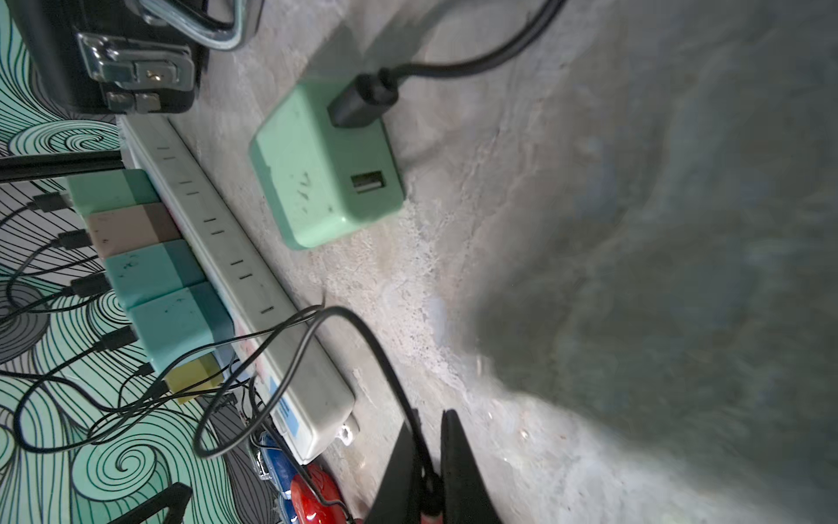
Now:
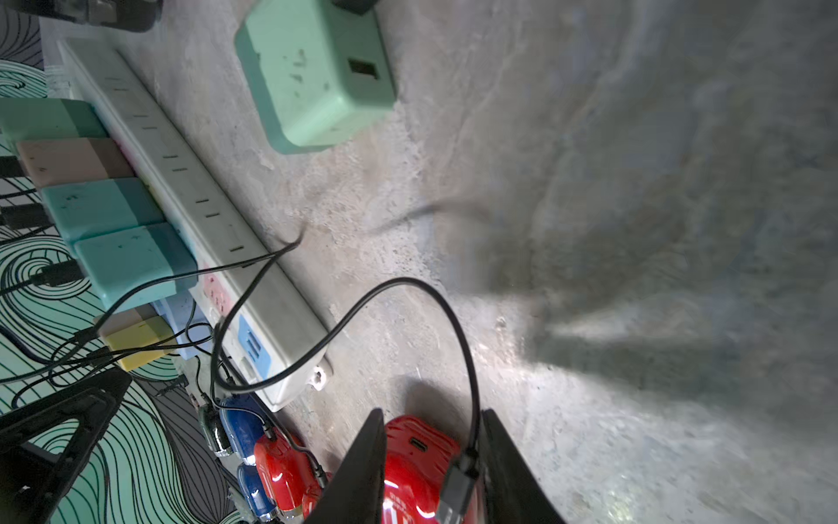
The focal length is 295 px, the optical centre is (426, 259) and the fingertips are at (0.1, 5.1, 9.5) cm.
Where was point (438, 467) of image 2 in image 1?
out of view
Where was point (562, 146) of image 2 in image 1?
[584, 276]
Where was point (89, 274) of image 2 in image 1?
[140, 339]
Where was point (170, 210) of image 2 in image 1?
[209, 272]
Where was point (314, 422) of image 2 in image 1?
[344, 468]
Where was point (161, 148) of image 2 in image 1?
[202, 212]
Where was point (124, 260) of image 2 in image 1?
[169, 324]
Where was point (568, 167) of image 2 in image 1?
[593, 298]
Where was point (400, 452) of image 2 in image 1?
out of view
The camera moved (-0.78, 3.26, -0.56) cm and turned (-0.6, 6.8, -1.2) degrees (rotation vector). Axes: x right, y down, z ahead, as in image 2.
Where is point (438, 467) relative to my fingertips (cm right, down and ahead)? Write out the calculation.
Match in image 1: out of view, so can't triangulate
Depth: about 12.6 cm
Right of the camera: about 0.5 cm
Down from the camera: about 8.3 cm
From the fingertips = (right, down, depth) - fingertips = (0.5, 8.3, 12.6) - (0.1, 5.1, 9.5) = (0.4, 3.2, 3.1) cm
Between the fingers? no
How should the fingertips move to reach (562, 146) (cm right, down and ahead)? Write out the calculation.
Match in image 1: (584, 276)
Lens distortion: small
Without the rotation = (584, 276) rotated by (0.6, -6.8, 1.2) degrees = (541, 275)
Parallax in y = 275 - 146 = 129 px
Pixels from centre = 275 - 259 = 16 px
Depth = (focal length * move down - pixels from centre * move ahead) / parallax = (295 * 3.26 - 16 * (-0.56)) / 129 = (961.7 - (-8.96)) / 129 = 970.66 / 129 = 7.5 cm
Right of the camera: about 3.5 cm
Down from the camera: about -2.7 cm
From the fingertips = (right, down, depth) - fingertips = (3.5, -2.7, 7.5) - (0.1, 5.1, 9.5) = (3.4, -7.8, -2.0) cm
Between the fingers? no
